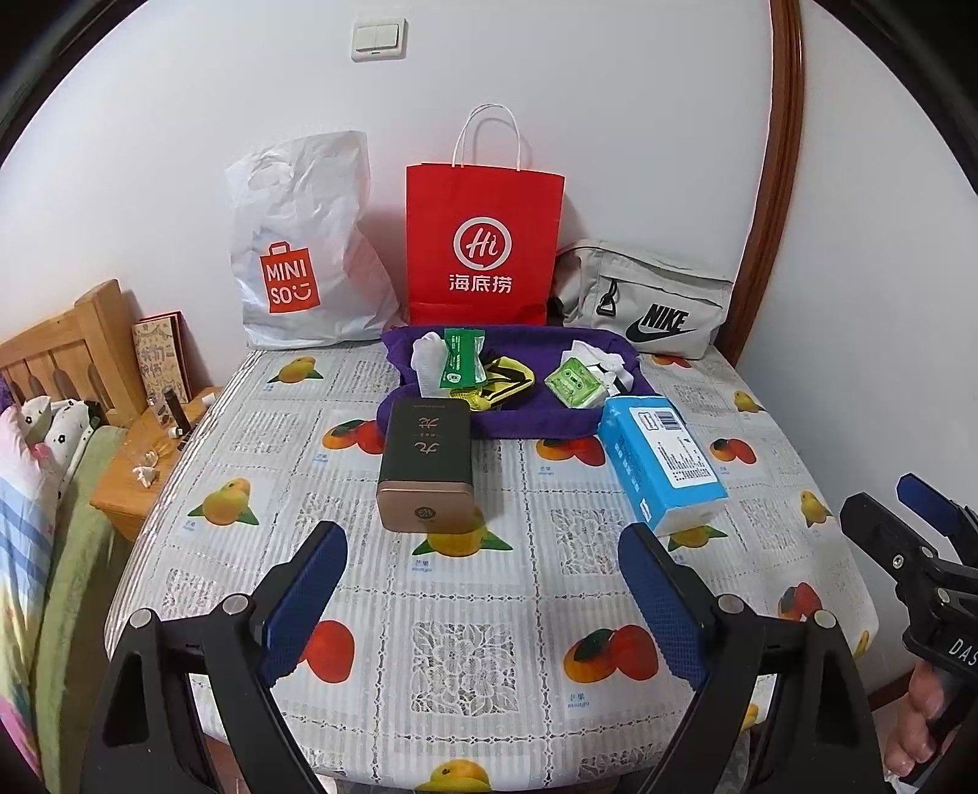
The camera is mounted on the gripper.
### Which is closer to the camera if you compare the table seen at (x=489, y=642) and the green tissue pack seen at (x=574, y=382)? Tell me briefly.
The table, I think.

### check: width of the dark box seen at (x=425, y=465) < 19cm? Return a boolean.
True

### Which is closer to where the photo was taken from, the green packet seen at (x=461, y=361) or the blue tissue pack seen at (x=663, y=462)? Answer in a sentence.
I'd say the blue tissue pack.

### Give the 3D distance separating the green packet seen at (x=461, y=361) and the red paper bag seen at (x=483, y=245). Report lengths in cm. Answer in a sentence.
I get 19.8cm.

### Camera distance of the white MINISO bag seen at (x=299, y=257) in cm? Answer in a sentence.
The camera is 41.8cm from the white MINISO bag seen at (x=299, y=257).

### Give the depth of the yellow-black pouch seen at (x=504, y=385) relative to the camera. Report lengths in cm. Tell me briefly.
45.4cm from the camera.

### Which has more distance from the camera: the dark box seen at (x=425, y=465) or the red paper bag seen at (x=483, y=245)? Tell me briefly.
Looks like the red paper bag.

